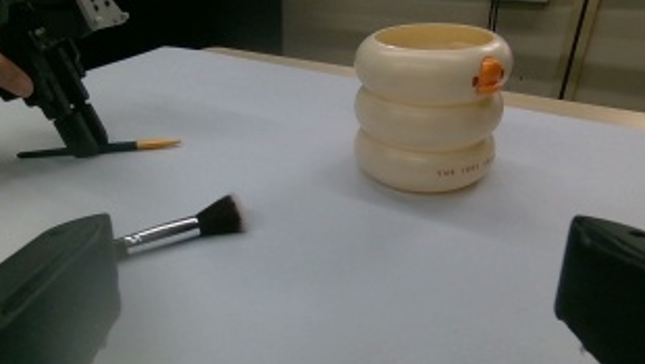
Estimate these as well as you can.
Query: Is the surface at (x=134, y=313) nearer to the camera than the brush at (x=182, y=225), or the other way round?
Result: The surface at (x=134, y=313)
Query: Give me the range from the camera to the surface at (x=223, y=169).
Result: 36.6 centimeters
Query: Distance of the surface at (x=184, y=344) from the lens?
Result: 21.3 centimeters
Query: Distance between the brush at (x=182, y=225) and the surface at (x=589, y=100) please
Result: 149.8 centimeters
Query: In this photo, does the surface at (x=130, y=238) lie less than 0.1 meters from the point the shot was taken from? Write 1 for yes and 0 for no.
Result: 0
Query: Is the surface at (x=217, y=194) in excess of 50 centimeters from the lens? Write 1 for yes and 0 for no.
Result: 0
